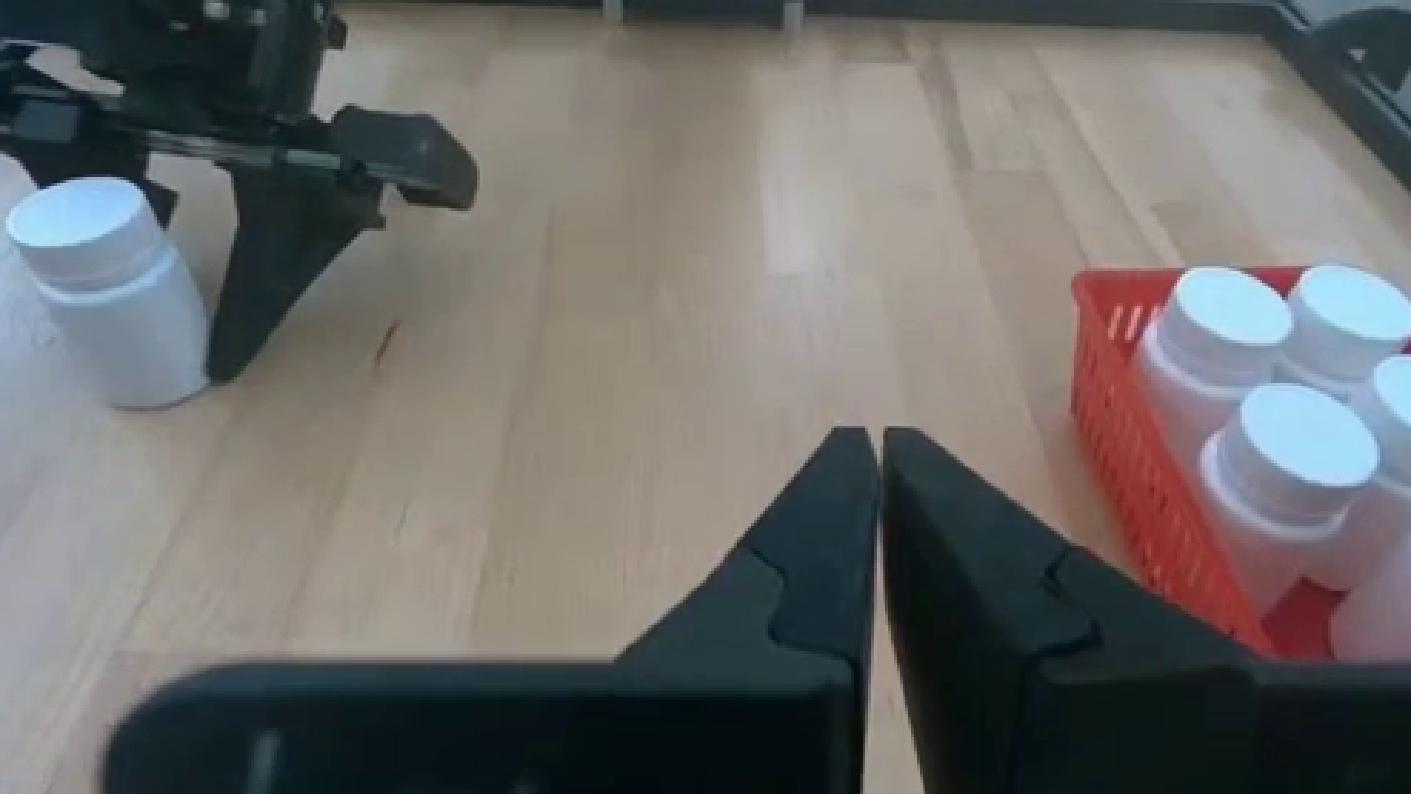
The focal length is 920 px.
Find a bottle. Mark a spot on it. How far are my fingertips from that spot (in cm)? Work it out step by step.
Where the fingertips would meet: pixel (885, 485), depth ≈ 10.9 cm
Bottle: pixel (115, 284), depth ≈ 28.3 cm
Forward = object depth - fingertip depth = 28.3 - 10.9 = 17.4 cm
Right of the fingertips ≈ -22.2 cm
Down from the fingertips ≈ -3.2 cm
Straight-line distance = √(forward² + right² + down²) = √(17.4² + (-22.2)² + (-3.2)²) = 28.4 cm
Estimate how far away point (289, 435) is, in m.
0.310
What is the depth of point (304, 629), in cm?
26.0
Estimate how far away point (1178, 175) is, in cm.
47.1
